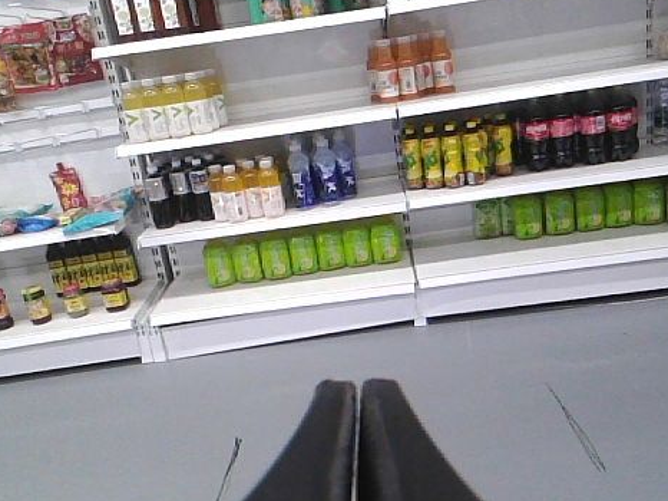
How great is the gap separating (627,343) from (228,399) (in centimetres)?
117.4

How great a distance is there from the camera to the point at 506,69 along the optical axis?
2.447 m

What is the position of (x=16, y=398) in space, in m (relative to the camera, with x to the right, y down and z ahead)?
(-1.011, 0.472, 2.316)

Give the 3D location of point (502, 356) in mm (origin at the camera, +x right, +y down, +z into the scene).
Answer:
(497, 315, 2084)

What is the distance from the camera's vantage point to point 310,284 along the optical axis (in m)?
2.427

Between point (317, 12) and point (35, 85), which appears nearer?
point (317, 12)

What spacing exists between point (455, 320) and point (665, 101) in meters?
1.023

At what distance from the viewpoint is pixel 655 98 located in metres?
2.400

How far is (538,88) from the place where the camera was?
219.5cm

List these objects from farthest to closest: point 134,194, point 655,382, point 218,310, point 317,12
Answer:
point 134,194 → point 218,310 → point 317,12 → point 655,382

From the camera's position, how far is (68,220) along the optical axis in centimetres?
242.1

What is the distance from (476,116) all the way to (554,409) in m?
1.032

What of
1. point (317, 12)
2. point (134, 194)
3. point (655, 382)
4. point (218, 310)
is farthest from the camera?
point (134, 194)

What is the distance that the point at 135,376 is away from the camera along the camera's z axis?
91.87 inches

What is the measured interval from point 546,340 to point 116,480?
4.162ft

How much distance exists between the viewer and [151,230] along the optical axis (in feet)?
7.982

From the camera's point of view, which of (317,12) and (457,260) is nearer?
(317,12)

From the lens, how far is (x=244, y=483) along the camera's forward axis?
5.593ft

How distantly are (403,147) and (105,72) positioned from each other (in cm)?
104.6

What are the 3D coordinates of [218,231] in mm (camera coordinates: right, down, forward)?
(-378, -60, 2333)

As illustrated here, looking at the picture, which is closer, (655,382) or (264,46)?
(655,382)

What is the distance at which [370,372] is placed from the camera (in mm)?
2113

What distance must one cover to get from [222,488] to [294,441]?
1709 mm
